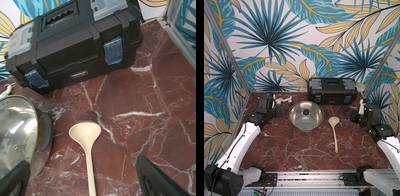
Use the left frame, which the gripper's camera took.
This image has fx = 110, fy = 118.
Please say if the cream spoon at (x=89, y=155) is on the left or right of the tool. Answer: Hmm, right.
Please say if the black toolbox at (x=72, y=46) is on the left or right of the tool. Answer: Hmm, left.
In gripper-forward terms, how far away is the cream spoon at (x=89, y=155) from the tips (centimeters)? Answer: The cream spoon at (x=89, y=155) is 15.6 centimeters ahead.
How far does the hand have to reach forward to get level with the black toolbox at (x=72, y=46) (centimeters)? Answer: That'd be 25.7 centimeters.
